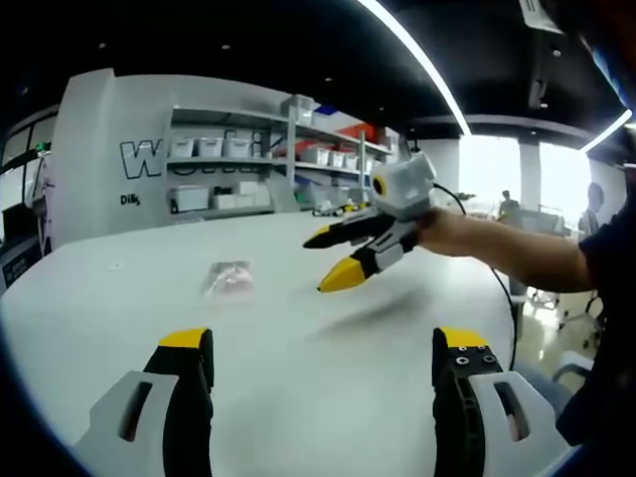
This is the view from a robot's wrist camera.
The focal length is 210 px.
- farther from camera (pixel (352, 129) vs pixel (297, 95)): pixel (352, 129)
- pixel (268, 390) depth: 13.6 centimetres
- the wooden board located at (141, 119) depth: wooden board not found
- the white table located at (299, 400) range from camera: 12.9 centimetres
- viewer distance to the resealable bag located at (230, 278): 31.8 centimetres
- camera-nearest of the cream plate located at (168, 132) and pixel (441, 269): not in the image
